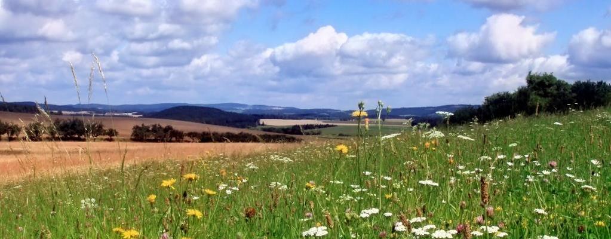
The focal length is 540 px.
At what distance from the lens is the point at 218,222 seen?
428 cm

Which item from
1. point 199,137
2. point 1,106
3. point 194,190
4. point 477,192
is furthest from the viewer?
point 199,137

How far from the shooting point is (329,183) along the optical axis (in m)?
5.92

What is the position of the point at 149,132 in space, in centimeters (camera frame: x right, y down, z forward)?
(-1030, 89, 3556)

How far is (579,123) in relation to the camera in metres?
11.3

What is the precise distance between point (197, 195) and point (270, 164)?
4.55 m

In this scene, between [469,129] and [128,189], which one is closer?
[128,189]

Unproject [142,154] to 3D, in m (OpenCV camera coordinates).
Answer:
(-5.31, 1.14, 17.53)

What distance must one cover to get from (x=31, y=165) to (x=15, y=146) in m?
1.58

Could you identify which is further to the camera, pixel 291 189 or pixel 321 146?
pixel 321 146

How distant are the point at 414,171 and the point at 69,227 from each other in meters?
3.00

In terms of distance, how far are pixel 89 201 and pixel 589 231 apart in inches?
161

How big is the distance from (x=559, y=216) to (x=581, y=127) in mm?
7878

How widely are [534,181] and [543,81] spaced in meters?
37.1

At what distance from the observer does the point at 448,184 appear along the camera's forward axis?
13.0ft

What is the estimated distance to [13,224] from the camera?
5414 mm

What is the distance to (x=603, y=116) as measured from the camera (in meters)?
13.2

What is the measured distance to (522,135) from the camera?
32.6 feet

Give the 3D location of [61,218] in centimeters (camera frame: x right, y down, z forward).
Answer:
(-220, 90, 487)

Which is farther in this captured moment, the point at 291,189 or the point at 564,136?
the point at 564,136

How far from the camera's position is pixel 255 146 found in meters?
18.5

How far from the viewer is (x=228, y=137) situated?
1003 inches

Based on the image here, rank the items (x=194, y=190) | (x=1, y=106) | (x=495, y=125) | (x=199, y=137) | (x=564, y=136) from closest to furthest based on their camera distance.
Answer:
(x=194, y=190) → (x=1, y=106) → (x=564, y=136) → (x=495, y=125) → (x=199, y=137)
